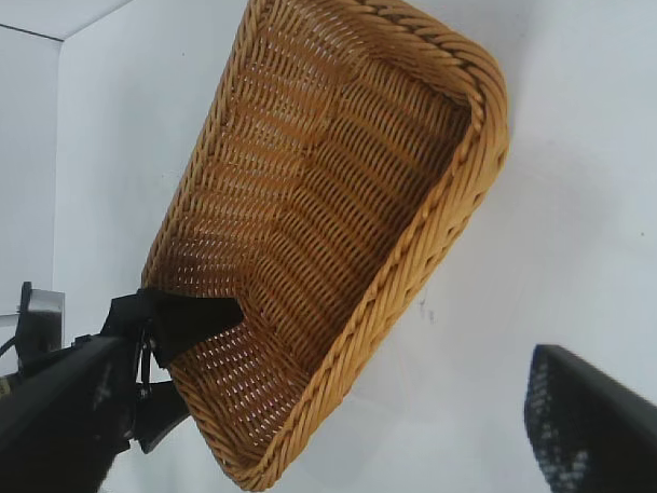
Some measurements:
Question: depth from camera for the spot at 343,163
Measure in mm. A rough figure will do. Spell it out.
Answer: three hundred seventy-eight millimetres

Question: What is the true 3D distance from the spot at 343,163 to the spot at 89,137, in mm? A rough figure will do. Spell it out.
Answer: three hundred ninety-one millimetres

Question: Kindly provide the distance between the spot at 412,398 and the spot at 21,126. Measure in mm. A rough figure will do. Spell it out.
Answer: six hundred eight millimetres

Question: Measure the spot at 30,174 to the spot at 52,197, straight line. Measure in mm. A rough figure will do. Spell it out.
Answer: thirty-eight millimetres

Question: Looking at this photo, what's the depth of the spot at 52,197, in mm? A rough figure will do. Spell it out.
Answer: seven hundred twenty-three millimetres

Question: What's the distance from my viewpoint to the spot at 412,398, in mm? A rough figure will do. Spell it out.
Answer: three hundred forty-three millimetres

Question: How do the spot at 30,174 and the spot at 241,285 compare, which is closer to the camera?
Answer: the spot at 241,285

